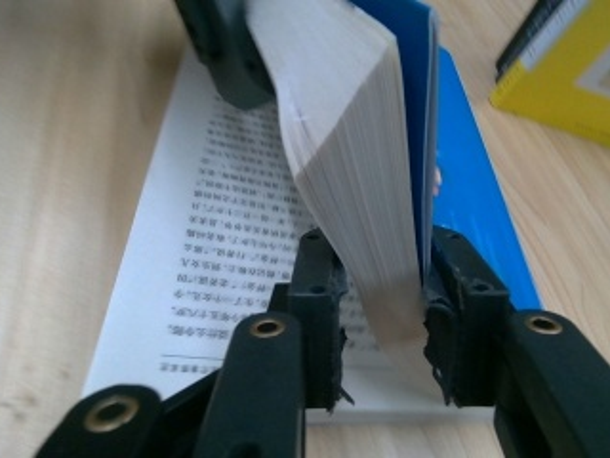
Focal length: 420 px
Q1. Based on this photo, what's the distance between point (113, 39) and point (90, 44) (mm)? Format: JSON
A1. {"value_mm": 14}

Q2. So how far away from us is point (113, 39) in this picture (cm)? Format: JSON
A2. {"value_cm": 25}

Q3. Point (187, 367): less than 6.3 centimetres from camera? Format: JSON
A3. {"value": false}

